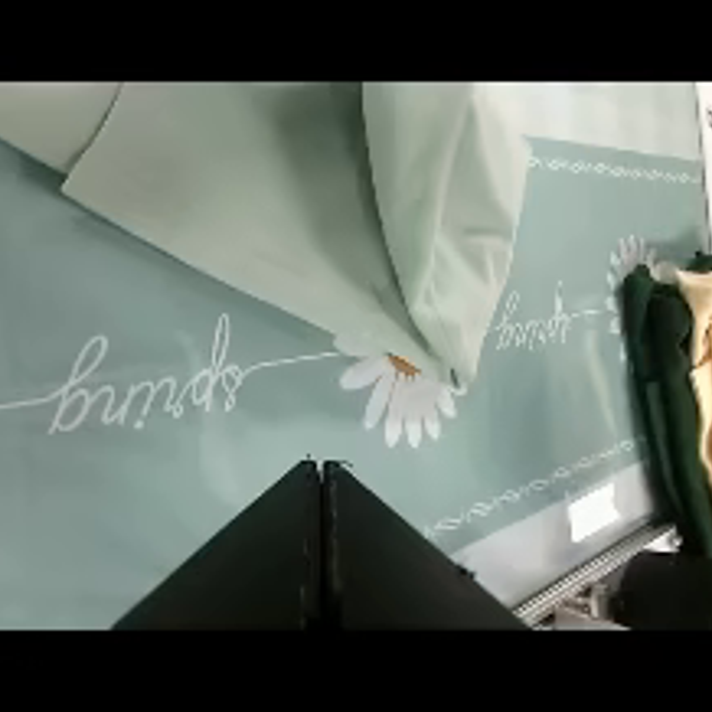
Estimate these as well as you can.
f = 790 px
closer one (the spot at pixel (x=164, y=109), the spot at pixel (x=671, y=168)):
the spot at pixel (x=164, y=109)
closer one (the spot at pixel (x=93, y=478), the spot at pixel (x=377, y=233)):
the spot at pixel (x=93, y=478)
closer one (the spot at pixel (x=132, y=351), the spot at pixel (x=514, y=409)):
the spot at pixel (x=132, y=351)
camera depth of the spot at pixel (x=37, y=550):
29.5 centimetres
